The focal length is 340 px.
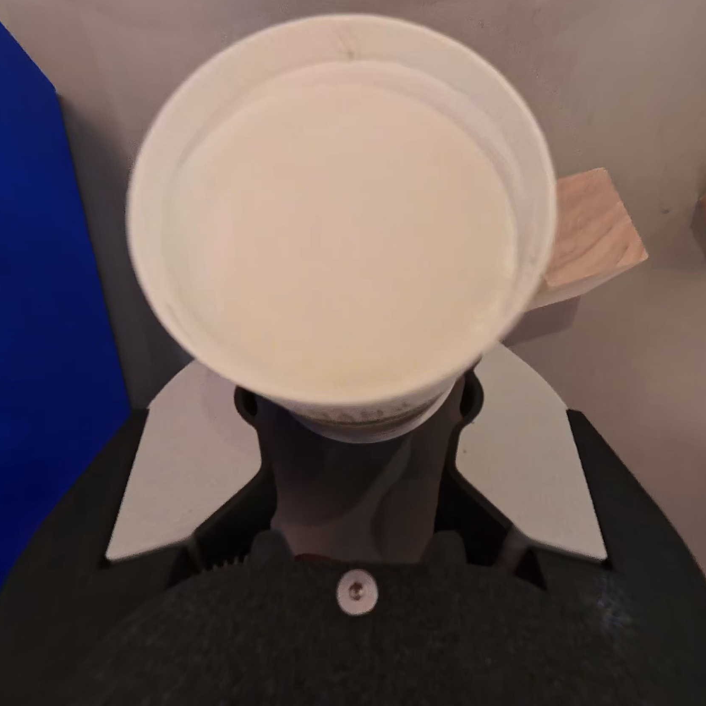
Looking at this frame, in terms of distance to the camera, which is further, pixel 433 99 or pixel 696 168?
pixel 696 168

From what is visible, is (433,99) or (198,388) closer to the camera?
(433,99)

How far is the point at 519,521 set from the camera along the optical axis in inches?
2.39

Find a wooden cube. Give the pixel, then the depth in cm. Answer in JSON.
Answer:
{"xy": [594, 231], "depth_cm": 12.1}

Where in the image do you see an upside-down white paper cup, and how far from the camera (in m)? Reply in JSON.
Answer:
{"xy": [339, 222], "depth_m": 0.053}

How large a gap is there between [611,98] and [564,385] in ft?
0.503

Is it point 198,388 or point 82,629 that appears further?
point 198,388

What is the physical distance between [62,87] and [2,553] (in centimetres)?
22.9

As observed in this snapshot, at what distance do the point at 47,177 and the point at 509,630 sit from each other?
0.214m

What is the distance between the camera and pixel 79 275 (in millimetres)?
149

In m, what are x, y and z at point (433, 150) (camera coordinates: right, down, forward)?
(0.013, -0.032, 0.055)

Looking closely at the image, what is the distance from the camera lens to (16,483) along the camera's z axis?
8.9 cm

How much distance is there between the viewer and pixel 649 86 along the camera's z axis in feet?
0.569

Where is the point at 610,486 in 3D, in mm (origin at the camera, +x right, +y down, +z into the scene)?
(52, 27, 66)

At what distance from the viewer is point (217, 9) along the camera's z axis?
194mm

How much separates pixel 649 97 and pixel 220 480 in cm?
26.1

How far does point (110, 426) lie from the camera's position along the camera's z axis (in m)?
0.136

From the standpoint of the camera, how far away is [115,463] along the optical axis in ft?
0.243

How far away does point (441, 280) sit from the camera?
0.050 m
